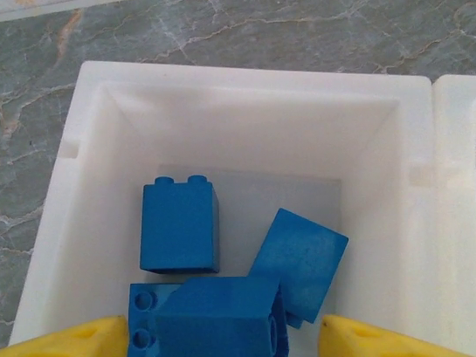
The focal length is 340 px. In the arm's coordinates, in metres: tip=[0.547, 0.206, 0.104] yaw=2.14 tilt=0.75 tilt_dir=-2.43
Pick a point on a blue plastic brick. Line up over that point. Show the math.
Blue plastic brick: at (219, 346)
Spot straight below the gripper: (228, 329)
Error right in the picture ≈ -0.003 m
Error up in the picture ≈ -0.005 m
Picture right, in the arm's axes = (cos(yaw), sin(yaw)) = (cos(2.14), sin(2.14)) = (-0.539, 0.842)
Picture up, in the arm's axes = (-sin(yaw), cos(yaw)) = (-0.842, -0.539)
Move = error right × picture right + error up × picture up = -0.003 × (-0.539, 0.842) + (-0.005) × (-0.842, -0.539) = (0.006, 0.000) m
Target = tip + move = (0.547, 0.206) + (0.006, 0.000) = (0.553, 0.206) m
Distance to move = √(0.006² + 0.000²) = 0.006 m
Lined up to begin with (within 0.02 m)? 0.006 < 0.02, so yes
